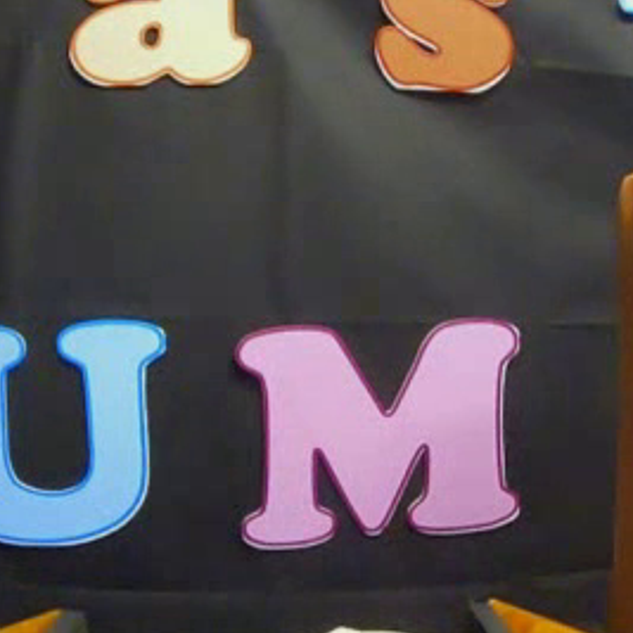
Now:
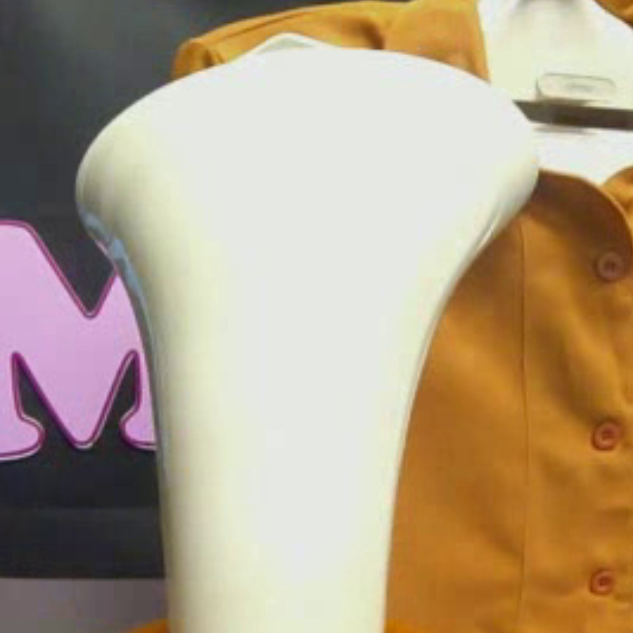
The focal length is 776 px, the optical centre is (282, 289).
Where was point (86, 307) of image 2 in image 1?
[385, 405]
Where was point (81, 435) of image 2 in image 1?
[372, 523]
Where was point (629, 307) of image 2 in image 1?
out of view
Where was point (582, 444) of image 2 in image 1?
out of view
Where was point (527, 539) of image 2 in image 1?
out of view
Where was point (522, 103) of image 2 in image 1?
out of view
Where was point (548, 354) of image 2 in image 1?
out of view
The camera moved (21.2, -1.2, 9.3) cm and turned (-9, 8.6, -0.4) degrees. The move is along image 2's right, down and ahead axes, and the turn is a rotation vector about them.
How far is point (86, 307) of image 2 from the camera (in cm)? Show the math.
Match in image 1: (385, 405)
Lens distortion: too large to triangulate
Estimated depth ≈ 85.9 cm
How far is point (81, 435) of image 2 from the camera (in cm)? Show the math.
Match in image 1: (372, 523)
Lens distortion: too large to triangulate
Estimated depth ≈ 86.3 cm
